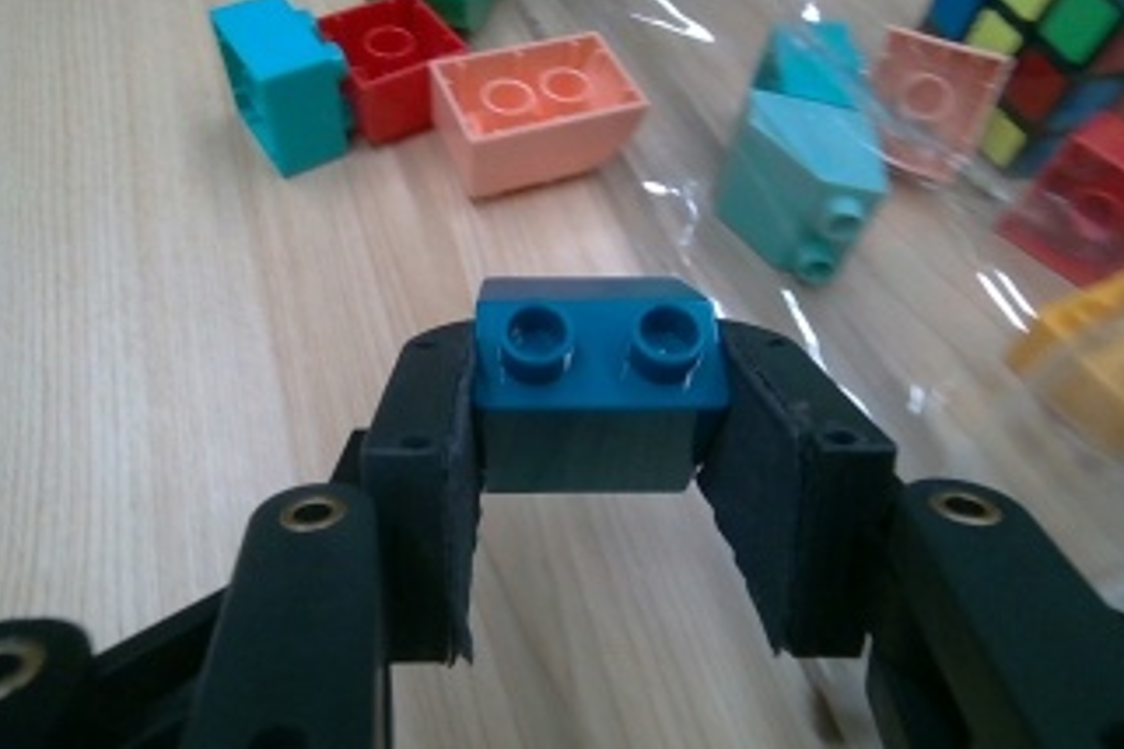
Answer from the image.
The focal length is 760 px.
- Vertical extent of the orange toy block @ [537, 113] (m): 0.025
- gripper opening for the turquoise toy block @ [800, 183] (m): 0.036
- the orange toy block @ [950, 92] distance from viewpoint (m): 0.197
